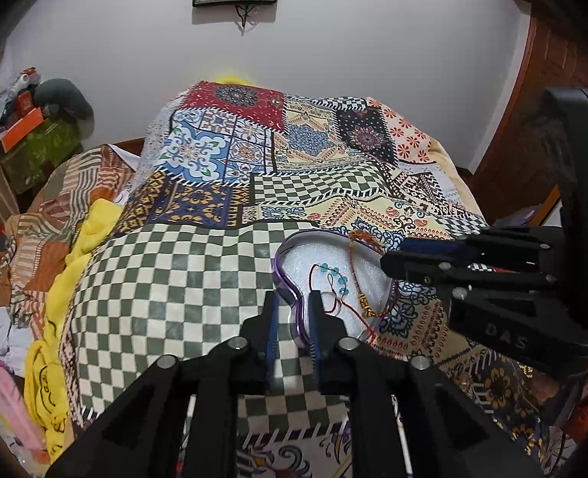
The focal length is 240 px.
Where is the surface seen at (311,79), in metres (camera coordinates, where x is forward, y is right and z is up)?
(1.081, 0.093, 0.878)

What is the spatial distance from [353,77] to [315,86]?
23.2cm

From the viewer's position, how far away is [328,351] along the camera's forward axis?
0.075 metres

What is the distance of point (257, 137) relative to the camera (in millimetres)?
433

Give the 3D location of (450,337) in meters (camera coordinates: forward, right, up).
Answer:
(0.152, 0.131, -0.083)

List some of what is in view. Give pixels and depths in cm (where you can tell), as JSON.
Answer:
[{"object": "patchwork bedspread", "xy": [186, 283], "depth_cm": 17.6}, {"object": "yellow cloth", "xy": [91, 238]}, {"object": "striped blanket", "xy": [64, 192]}, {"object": "heart-shaped tin", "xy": [282, 257], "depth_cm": 18.9}]

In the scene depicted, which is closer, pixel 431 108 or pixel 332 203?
pixel 332 203

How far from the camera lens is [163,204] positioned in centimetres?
26.5

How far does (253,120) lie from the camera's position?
1.499 feet

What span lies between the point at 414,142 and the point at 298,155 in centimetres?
33.9

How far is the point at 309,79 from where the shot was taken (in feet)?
3.534

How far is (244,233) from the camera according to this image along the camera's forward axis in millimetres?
222

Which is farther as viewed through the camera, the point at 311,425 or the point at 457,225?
the point at 457,225

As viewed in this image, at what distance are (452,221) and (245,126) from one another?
41.4cm

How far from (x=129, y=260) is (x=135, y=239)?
25 mm

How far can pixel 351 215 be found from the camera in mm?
261

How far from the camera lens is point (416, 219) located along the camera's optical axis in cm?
26.9

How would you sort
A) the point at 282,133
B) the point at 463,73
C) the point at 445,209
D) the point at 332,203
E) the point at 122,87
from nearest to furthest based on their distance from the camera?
the point at 332,203
the point at 445,209
the point at 282,133
the point at 122,87
the point at 463,73
